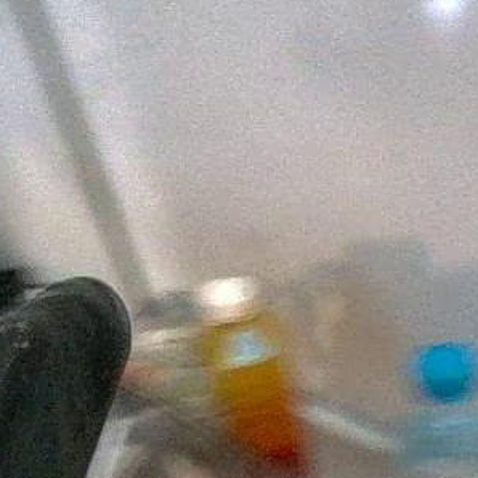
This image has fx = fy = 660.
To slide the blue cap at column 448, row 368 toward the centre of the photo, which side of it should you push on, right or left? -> right
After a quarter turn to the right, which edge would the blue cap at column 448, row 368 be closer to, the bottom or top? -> bottom
